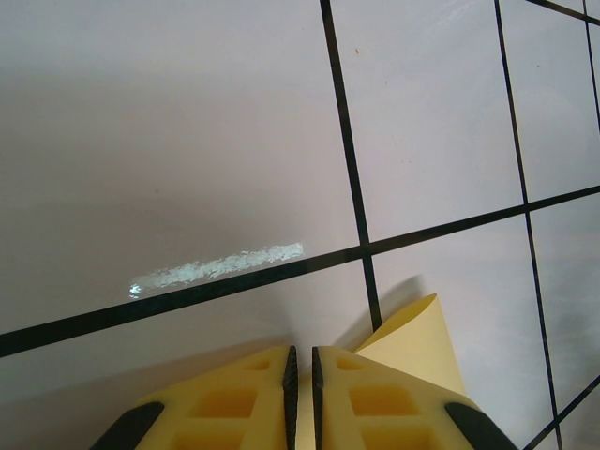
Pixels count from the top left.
Do you think the plane at (417, 337) or the spot at pixel (45, 162) is closer to the camera?
The spot at pixel (45, 162).
What's nearer the camera in this picture, the spot at pixel (355, 154) or the spot at pixel (168, 262)?
The spot at pixel (168, 262).
Next, the distance between the spot at pixel (168, 262) and the plane at (417, 337).
~7.9 centimetres.
Taking 40 centimetres as the threshold, is the spot at pixel (537, 258) beyond it from the camera? Yes or no?
No.
So how far away from us is the spot at pixel (582, 137) in this picture?
~20.5 centimetres.
What's the extra depth of the spot at pixel (243, 82) beyond the spot at pixel (83, 294)?
~2.1 centimetres.
